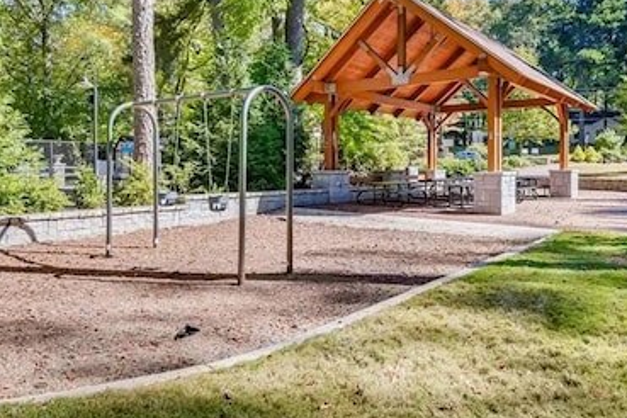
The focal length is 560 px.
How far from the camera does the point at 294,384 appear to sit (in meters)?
3.38

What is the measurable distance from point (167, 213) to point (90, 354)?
6552 millimetres

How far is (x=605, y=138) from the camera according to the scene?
35.0 metres

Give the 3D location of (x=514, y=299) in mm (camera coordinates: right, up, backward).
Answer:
(1826, -822, -5168)

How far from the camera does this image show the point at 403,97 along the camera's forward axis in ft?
56.4

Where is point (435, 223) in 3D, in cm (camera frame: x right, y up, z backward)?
(236, -27, -1084)

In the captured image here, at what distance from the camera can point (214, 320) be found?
4821 mm

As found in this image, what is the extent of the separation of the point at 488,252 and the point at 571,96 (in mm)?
10358

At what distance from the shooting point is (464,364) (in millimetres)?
3730

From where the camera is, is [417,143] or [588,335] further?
[417,143]

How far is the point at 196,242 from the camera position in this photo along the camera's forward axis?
8.92 m

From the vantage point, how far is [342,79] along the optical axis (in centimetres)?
1479

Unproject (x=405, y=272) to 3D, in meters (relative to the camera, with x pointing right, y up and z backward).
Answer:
(1.07, -0.74, -6.60)

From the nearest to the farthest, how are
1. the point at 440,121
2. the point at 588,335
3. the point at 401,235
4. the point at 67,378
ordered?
the point at 67,378, the point at 588,335, the point at 401,235, the point at 440,121

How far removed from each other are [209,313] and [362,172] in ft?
46.4

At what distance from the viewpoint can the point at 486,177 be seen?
1255cm

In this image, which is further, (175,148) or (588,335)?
(175,148)

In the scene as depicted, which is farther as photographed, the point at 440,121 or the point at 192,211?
the point at 440,121

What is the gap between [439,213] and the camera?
498 inches

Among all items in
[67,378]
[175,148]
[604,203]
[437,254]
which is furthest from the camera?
[604,203]

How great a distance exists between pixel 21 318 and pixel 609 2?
59.5 m

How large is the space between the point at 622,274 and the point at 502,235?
10.9 ft

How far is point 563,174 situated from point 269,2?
34.1ft
